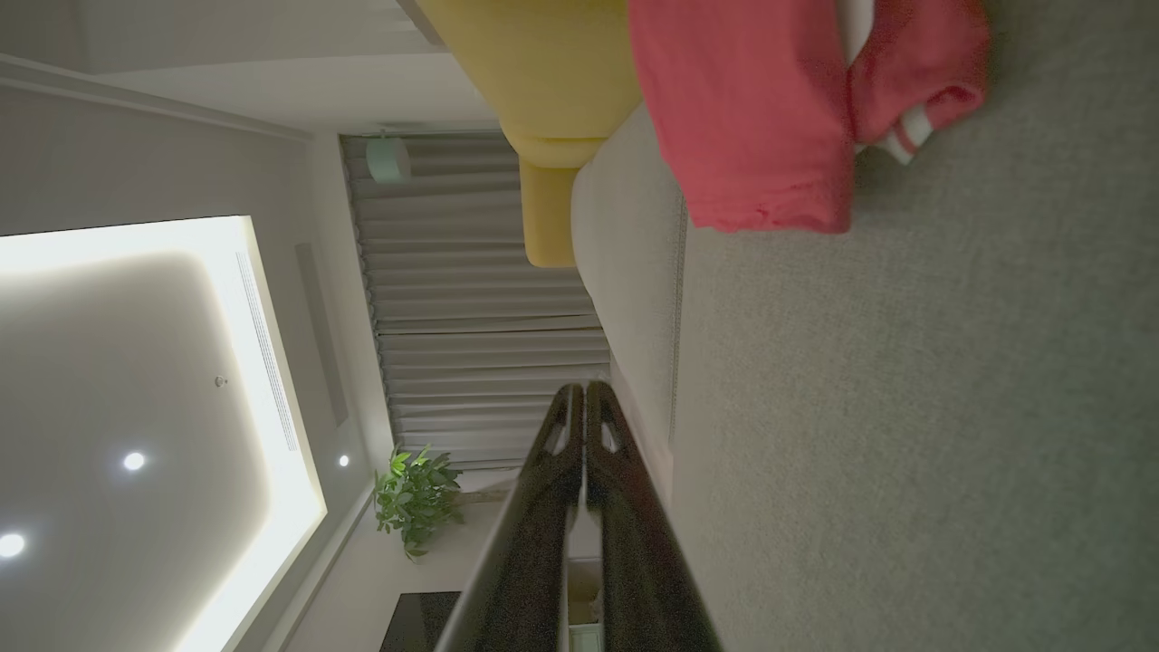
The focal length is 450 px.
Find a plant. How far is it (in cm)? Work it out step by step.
Location: (416, 490)
Edge pixels: (378, 529), (450, 469)
Size in the image = √((450 − 378)² + (529 − 469)²) = 94 px
True size ≈ 70.0 cm
Distance = focal length × true size ÷ size in the image = 450 × 70.0 ÷ 94 = 335.1 cm
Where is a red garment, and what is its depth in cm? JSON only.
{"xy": [762, 110], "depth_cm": 15.6}
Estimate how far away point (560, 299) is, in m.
3.798
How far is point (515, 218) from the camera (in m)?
3.565
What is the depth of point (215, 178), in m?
2.397
